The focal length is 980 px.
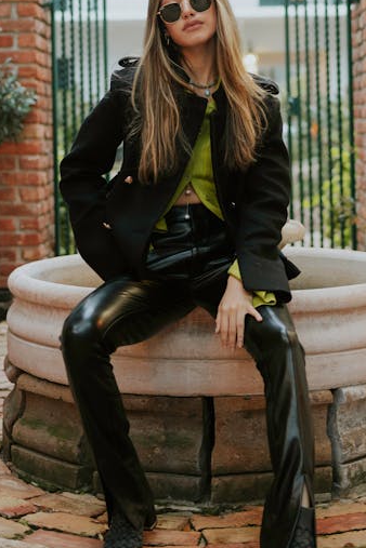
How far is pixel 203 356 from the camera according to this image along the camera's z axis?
3.08 metres

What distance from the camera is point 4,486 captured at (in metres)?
3.42

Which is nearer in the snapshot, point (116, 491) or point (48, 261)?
point (116, 491)

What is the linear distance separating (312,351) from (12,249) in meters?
3.50

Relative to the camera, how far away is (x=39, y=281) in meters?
3.47

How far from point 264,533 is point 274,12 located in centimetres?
1462

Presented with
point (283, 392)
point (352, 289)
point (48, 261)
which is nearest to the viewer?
point (283, 392)

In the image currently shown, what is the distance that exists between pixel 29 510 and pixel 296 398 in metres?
1.02

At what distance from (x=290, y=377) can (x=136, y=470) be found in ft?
1.86

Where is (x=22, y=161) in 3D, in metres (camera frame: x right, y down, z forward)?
(-1.02, -0.72, 6.24)

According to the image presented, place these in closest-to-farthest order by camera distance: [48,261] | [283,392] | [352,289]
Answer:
[283,392] < [352,289] < [48,261]

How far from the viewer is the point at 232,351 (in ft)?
10.1

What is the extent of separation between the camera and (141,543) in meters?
2.90

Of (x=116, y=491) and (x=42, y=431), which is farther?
(x=42, y=431)

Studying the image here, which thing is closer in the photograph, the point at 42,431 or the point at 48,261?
the point at 42,431

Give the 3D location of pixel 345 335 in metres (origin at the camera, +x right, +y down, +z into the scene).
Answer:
(0.52, 0.19, 3.19)

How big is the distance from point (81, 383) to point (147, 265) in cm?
41

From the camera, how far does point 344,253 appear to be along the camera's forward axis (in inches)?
164

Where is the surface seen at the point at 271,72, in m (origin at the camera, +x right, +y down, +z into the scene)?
(1.64, -3.72, 17.96)

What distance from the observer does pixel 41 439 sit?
136 inches

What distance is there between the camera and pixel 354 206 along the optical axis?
6.73m

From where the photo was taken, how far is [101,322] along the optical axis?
286 centimetres

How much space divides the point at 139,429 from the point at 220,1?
138 cm
